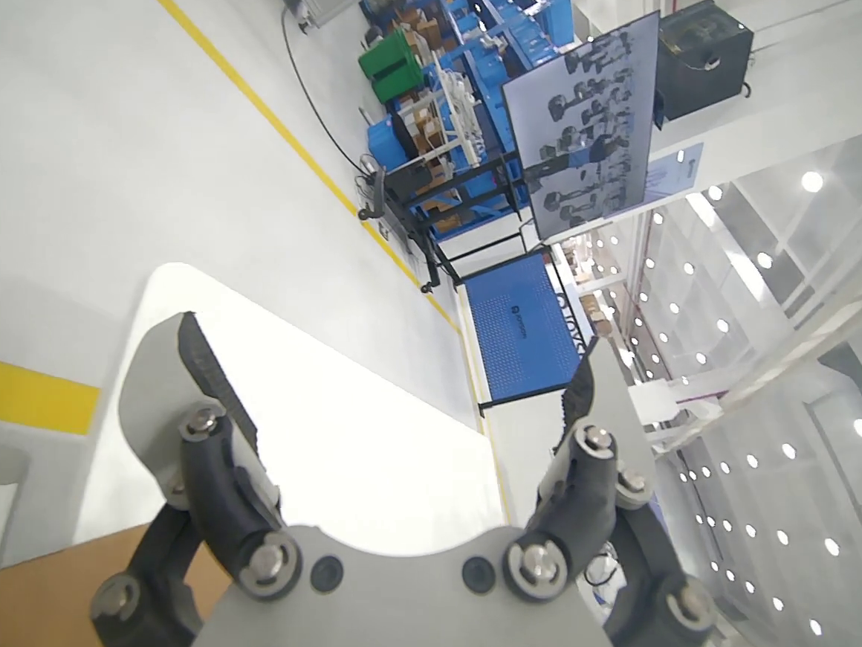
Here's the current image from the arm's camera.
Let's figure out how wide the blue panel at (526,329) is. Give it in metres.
approximately 0.90m
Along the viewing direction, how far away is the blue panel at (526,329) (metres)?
approximately 3.76m
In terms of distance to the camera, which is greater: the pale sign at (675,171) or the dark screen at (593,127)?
the pale sign
